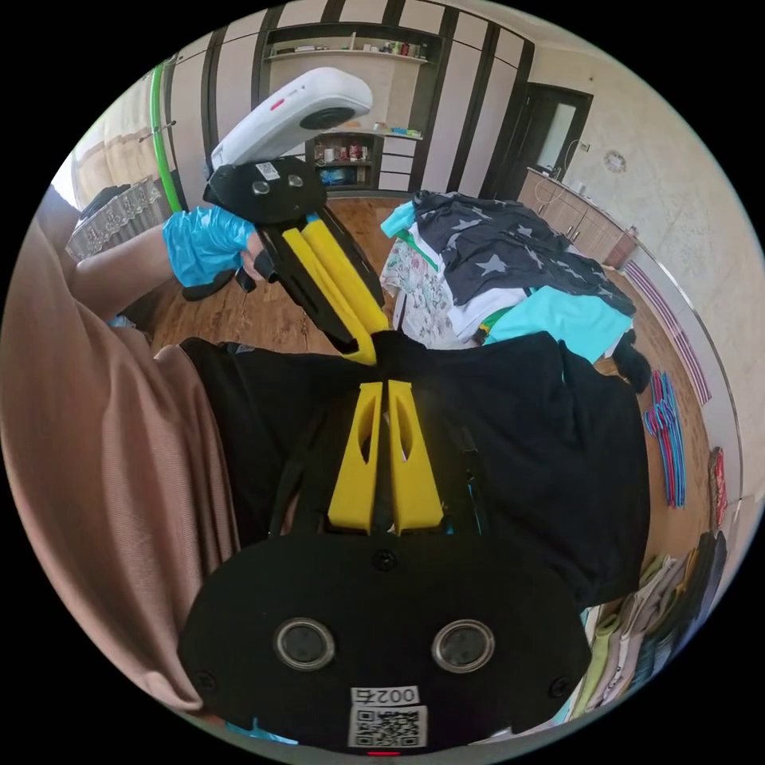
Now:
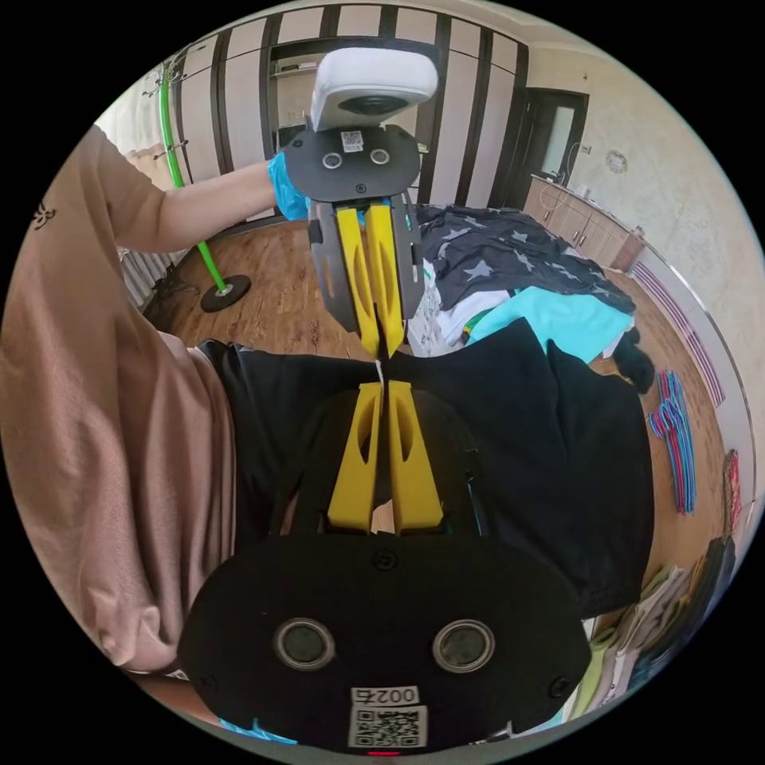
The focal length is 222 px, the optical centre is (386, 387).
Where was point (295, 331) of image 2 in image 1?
[283, 320]
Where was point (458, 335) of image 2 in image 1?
[473, 332]
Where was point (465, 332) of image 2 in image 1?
[482, 330]
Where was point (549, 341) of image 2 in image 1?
[561, 342]
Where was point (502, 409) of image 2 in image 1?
[525, 412]
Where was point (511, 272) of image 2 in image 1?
[524, 269]
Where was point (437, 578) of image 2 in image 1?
on the gripper
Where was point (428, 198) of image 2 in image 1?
[419, 186]
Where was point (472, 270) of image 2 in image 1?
[485, 264]
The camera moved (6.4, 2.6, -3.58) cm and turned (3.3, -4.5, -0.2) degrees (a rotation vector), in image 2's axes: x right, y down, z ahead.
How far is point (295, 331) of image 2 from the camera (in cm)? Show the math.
In image 1: (283, 320)
Lens distortion: too large to triangulate
Depth ≈ 132.3 cm
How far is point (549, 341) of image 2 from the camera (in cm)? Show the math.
In image 1: (561, 342)
Lens distortion: too large to triangulate
Depth ≈ 42.7 cm
